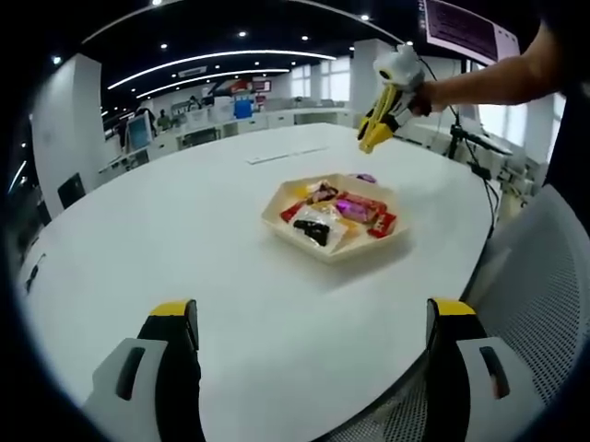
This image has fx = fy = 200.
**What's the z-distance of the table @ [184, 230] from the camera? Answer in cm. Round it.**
29 centimetres

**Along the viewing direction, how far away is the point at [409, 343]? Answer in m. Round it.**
0.14 metres

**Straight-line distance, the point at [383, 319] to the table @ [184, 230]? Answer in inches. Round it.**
13 inches

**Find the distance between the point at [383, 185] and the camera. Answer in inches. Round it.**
16 inches

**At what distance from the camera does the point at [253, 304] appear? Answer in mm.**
186 millimetres

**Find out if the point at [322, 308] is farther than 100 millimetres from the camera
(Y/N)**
Y

